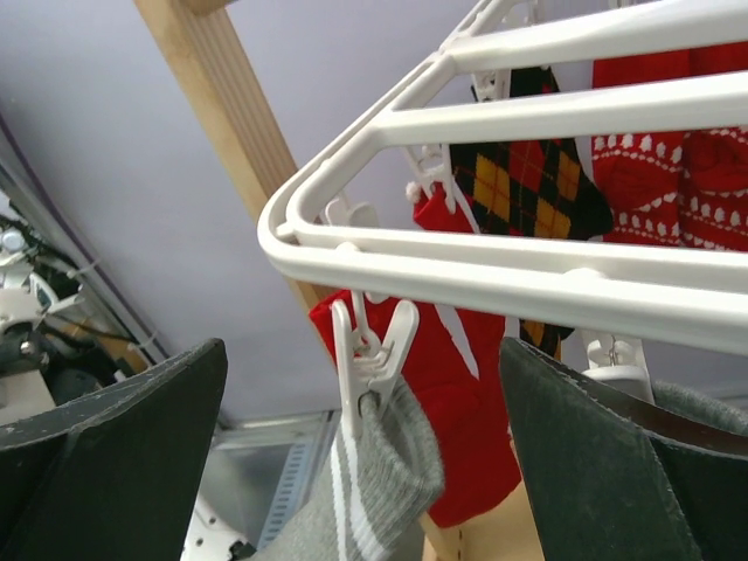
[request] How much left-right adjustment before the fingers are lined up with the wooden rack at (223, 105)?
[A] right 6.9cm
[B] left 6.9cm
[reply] [B]
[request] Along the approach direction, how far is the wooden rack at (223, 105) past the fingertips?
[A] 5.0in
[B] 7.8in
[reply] [A]
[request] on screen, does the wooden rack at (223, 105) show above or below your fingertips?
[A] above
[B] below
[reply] [A]
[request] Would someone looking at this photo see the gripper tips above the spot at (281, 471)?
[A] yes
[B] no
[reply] [A]
